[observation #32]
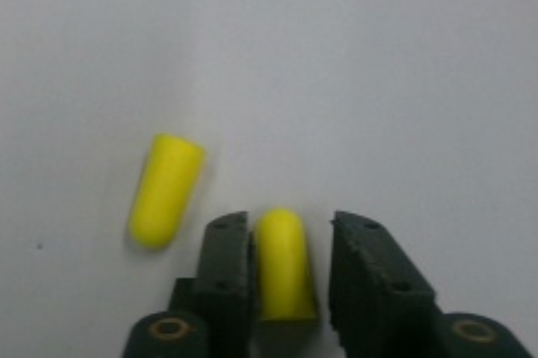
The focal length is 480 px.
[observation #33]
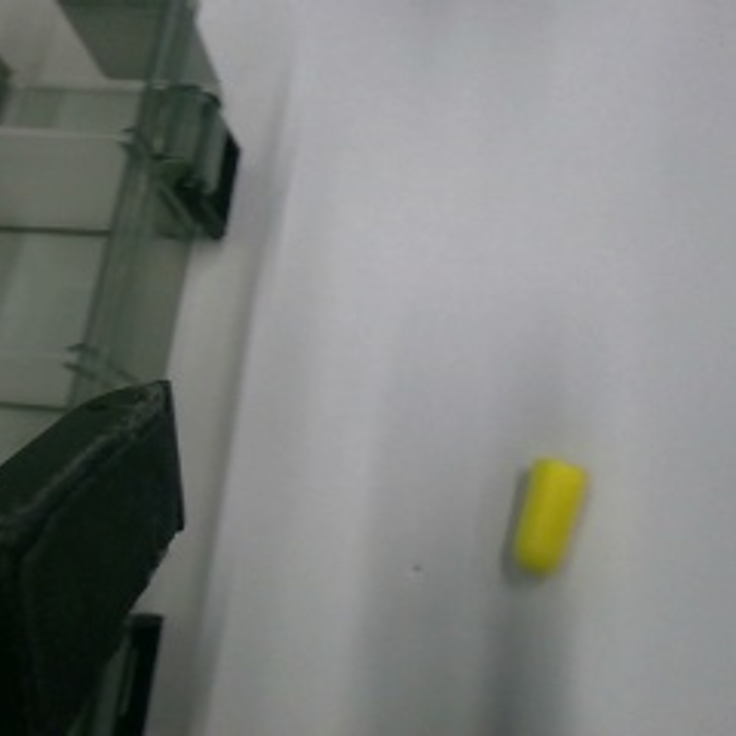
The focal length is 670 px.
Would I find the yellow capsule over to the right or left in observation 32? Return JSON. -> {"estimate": "left"}
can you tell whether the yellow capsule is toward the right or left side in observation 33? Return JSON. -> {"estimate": "right"}
